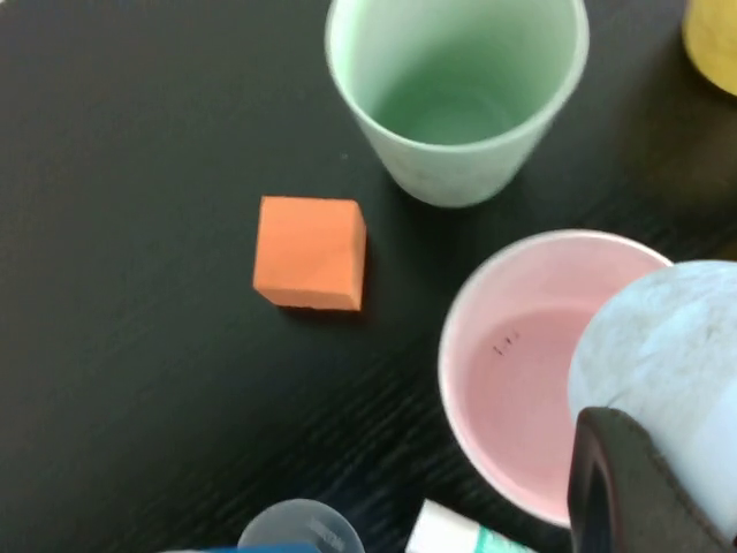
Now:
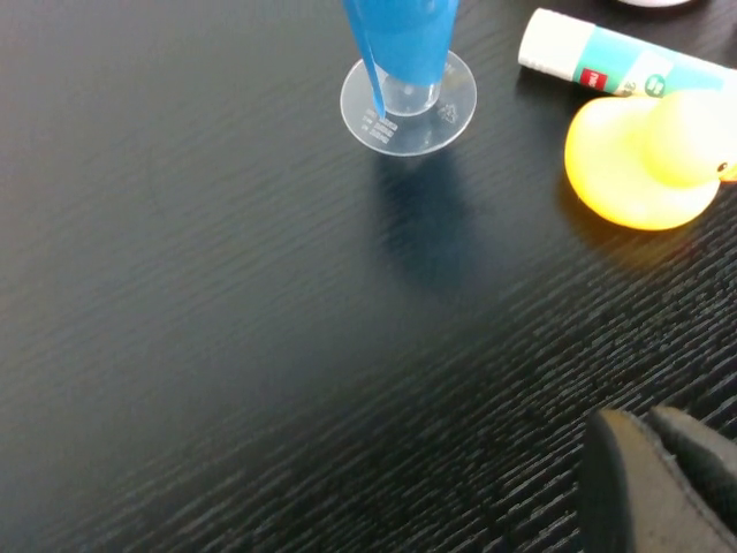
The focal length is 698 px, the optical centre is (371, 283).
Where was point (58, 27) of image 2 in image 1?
out of view
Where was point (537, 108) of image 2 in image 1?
out of view
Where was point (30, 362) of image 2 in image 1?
out of view
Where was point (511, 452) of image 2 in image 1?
out of view
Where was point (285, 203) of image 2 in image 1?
out of view
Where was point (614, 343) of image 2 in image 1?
out of view
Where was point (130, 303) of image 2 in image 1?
out of view
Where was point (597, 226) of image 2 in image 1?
out of view
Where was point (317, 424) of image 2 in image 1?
out of view
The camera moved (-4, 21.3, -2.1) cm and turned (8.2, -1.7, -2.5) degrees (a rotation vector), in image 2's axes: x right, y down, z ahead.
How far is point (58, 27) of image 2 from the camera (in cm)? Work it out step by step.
Same point in image 1: out of view, so can't triangulate
Depth by eye ≈ 30.8 cm
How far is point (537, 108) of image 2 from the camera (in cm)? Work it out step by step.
Same point in image 1: out of view, so can't triangulate
Depth by eye ≈ 26.4 cm
